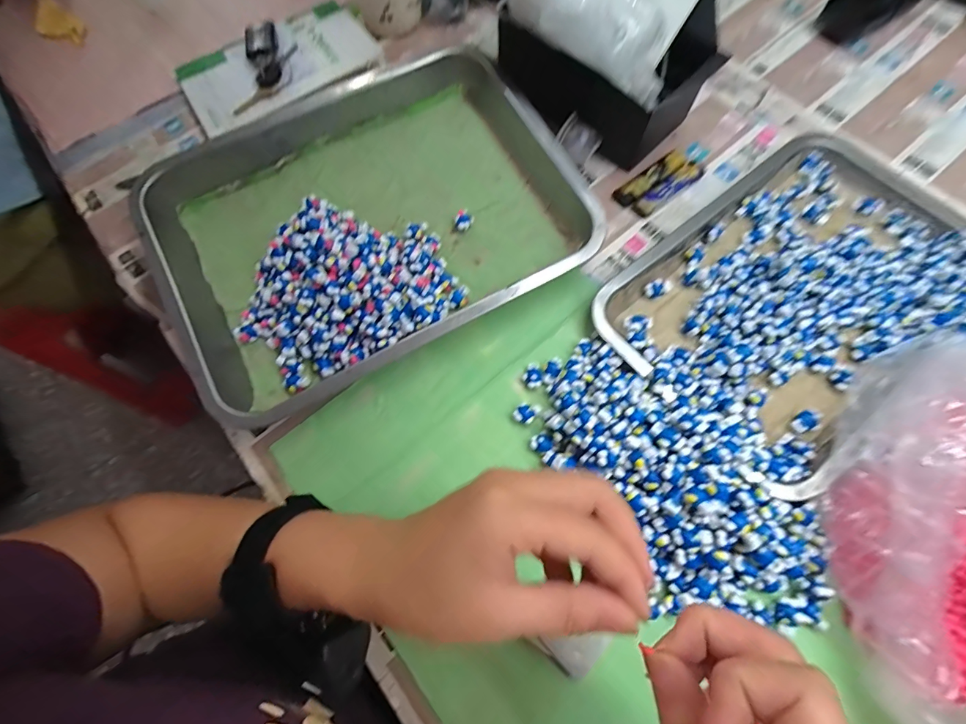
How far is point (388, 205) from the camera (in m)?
0.347
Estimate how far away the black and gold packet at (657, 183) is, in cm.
39.9
